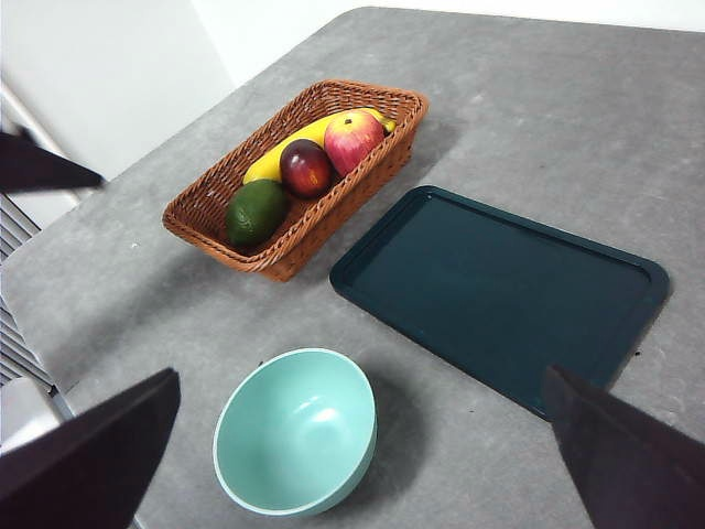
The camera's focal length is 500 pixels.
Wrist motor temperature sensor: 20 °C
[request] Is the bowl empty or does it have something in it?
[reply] The bowl is empty.
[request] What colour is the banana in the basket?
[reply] Yellow
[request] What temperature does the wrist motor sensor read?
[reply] The wrist motor sensor reads 20 °C.
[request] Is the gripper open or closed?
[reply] The gripper is open.
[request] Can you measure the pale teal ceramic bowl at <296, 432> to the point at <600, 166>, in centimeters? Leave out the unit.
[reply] 38.8
